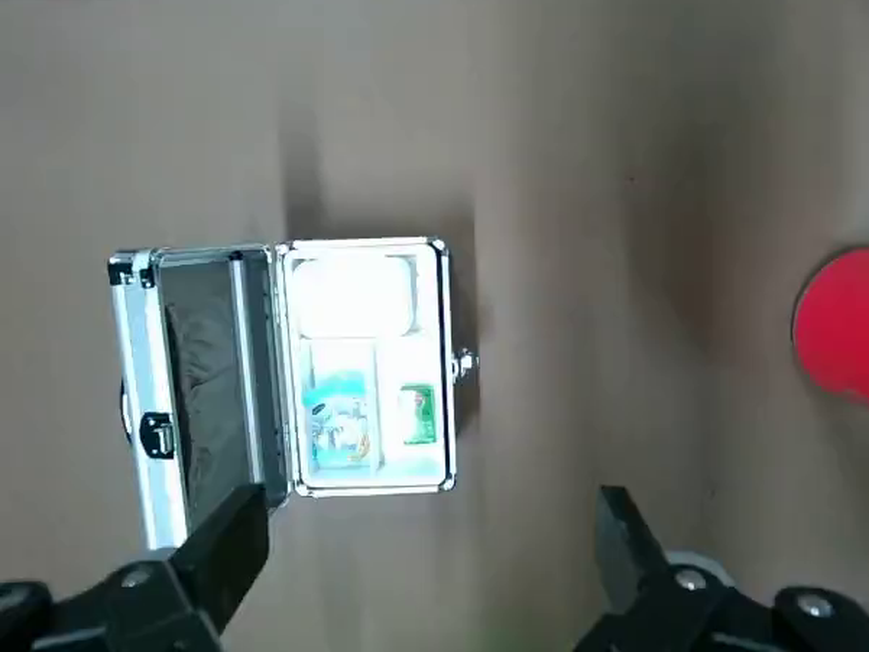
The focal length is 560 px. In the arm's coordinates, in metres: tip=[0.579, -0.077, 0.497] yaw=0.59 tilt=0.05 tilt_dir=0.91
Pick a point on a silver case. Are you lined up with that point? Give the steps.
Silver case: pixel (369, 370)
Where the gripper would land: (442, 322)
Offset right in the picture ≈ -0.074 m
Offset up in the picture ≈ -0.051 m
Picture right, in the arm's axes = (cos(yaw), sin(yaw)) = (cos(0.59), sin(0.59)) = (0.831, 0.556)
Picture up, in the arm's axes = (-sin(yaw), cos(yaw)) = (-0.556, 0.831)
Move = offset right × picture right + offset up × picture up = -0.074 × (0.831, 0.556) + (-0.051) × (-0.556, 0.831) = (-0.033, -0.084) m
Target = tip + move = (0.579, -0.077) + (-0.033, -0.084) = (0.546, -0.161) m
Distance to move = √((-0.033)² + (-0.084)²) = 0.090 m
Lined up (within 0.02 m)? 0.090 ≥ 0.02, so no
